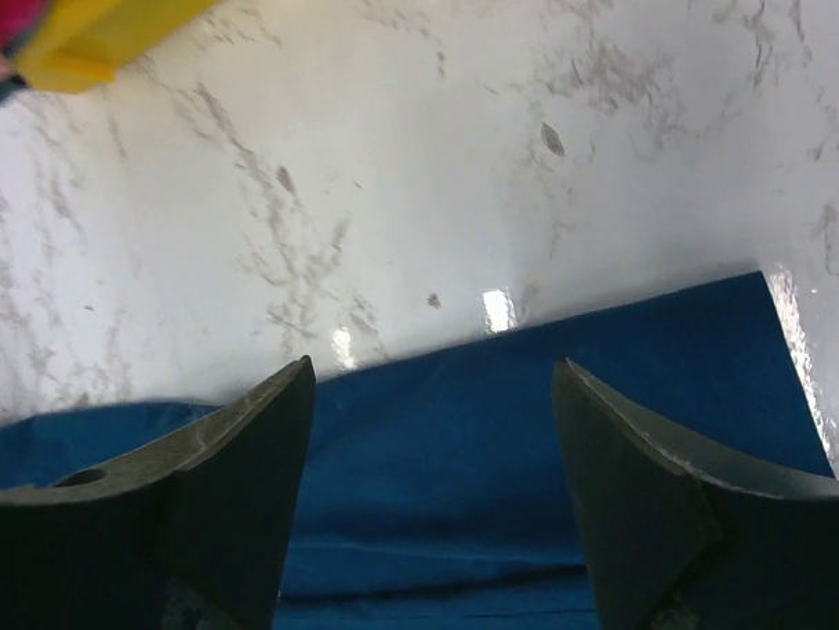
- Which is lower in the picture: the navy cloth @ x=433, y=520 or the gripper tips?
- The navy cloth @ x=433, y=520.
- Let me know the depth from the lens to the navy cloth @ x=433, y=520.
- About 24.6 cm.
